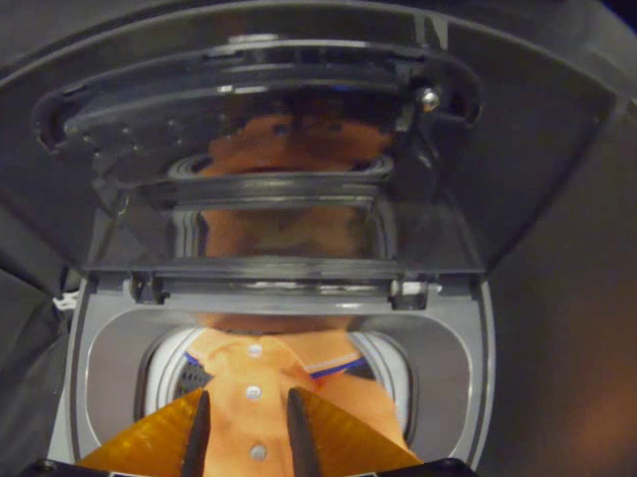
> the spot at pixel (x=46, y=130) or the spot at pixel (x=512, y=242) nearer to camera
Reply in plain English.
When the spot at pixel (x=46, y=130) and the spot at pixel (x=512, y=242) are compared by distance to the camera, the closer is the spot at pixel (x=46, y=130).
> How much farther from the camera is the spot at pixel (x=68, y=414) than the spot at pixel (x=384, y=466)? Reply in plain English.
The additional distance from the camera to the spot at pixel (x=68, y=414), beyond the spot at pixel (x=384, y=466), is 8.6 centimetres.
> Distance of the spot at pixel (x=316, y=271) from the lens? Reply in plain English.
The z-distance from the camera to the spot at pixel (x=316, y=271) is 21.5 centimetres.
